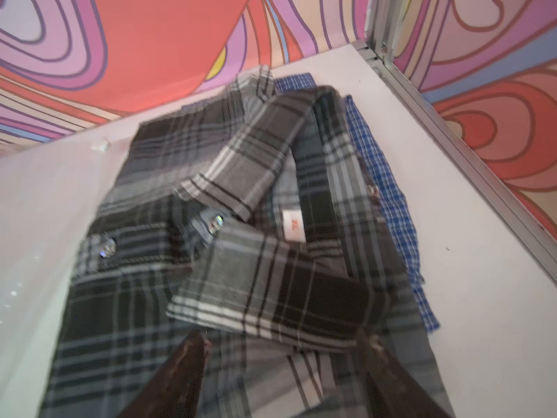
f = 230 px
Seen from the camera, of point column 177, row 307 and the blue checked cloth at column 389, row 202 the further one is the blue checked cloth at column 389, row 202.
Seen from the camera, of point column 198, row 236 and point column 107, row 146 the further one is point column 107, row 146.
Point column 524, row 28 lies at roughly 0.195 metres from the camera.
Point column 272, row 195 sits 0.176 metres from the camera.
